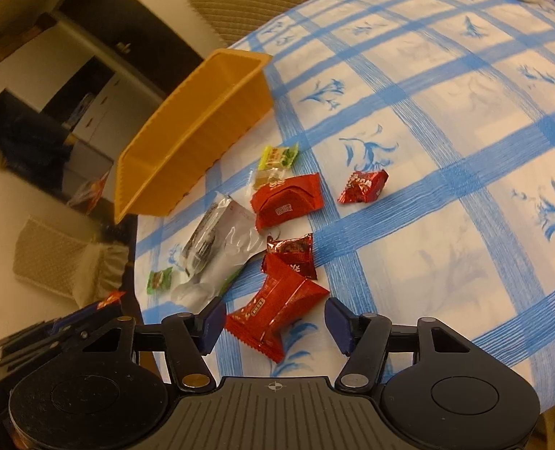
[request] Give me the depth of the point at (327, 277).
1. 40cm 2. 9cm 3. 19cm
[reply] 3.
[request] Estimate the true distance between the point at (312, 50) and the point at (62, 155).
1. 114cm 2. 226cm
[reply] 2.
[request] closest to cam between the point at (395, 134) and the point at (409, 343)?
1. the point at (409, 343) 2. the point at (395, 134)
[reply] 1.
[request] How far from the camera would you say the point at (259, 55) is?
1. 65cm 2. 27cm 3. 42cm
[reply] 2.
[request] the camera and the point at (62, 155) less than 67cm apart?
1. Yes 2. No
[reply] 2.
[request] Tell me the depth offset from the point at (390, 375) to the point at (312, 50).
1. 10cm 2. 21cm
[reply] 2.
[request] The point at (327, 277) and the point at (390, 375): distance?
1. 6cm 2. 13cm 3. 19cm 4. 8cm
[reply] 4.
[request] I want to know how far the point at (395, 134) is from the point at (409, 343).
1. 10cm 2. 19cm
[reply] 2.
